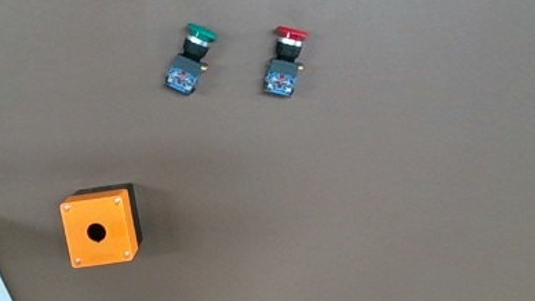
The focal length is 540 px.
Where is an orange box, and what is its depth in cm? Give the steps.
Pixel: (101, 225)
Edge pixels: (65, 231), (138, 220)
Size in pixels = √((138 − 65)² + (231 − 220)²) = 74 px
Physical size ≈ 8.4 cm
Distance from the camera = focal length × physical size ÷ size in pixels = 540 × 8.4 ÷ 74 = 61.3 cm
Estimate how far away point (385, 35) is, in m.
0.639
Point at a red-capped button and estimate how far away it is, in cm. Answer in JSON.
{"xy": [286, 32], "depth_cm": 61.8}
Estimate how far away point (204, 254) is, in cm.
68.0
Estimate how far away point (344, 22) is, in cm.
63.8
